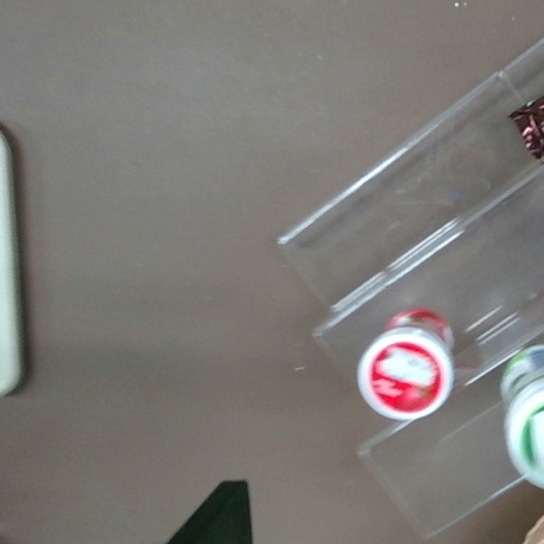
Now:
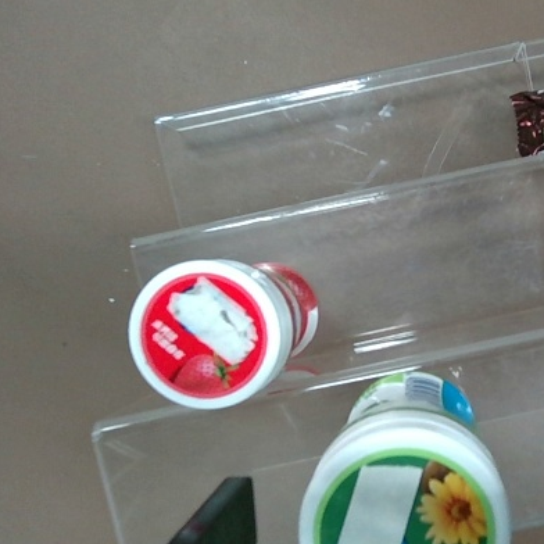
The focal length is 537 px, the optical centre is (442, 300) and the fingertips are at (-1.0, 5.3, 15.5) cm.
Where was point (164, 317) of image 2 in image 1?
[379, 377]
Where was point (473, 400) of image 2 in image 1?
out of view
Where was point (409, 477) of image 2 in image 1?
out of view
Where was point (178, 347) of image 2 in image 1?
[395, 389]
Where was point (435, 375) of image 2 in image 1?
out of view
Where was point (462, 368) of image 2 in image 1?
out of view
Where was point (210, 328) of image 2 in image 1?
[406, 372]
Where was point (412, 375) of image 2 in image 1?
[530, 349]
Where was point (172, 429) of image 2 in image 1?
[406, 433]
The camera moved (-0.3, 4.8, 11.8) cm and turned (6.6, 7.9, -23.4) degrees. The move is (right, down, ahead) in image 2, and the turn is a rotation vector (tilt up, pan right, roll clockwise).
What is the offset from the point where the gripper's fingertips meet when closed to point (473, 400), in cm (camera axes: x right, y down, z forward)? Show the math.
Same point in image 1: out of view, so can't triangulate
Depth by eye ≈ 21.8 cm
Right of the camera = (x - centre x) * depth / focal length = (473 - 442) * 21.8 / 537 = 1.3 cm
Down from the camera = (y - centre y) * depth / focal length = (400 - 300) * 21.8 / 537 = 4.1 cm
Offset = (right, down, depth) - fingertips = (1.3, 4.1, 21.8) - (-1.0, 5.3, 15.5) = (2.3, -1.2, 6.3) cm
If I closed now, would that point be between the fingertips? no
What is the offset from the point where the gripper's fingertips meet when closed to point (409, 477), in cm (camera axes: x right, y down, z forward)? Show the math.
Same point in image 1: out of view, so can't triangulate
Depth by eye ≈ 13.2 cm
Right of the camera = (x - centre x) * depth / focal length = (409 - 442) * 13.2 / 537 = -0.8 cm
Down from the camera = (y - centre y) * depth / focal length = (477 - 300) * 13.2 / 537 = 4.4 cm
Offset = (right, down, depth) - fingertips = (-0.8, 4.4, 13.2) - (-1.0, 5.3, 15.5) = (0.2, -0.9, -2.3) cm
If I closed now, would that point be between the fingertips? maybe
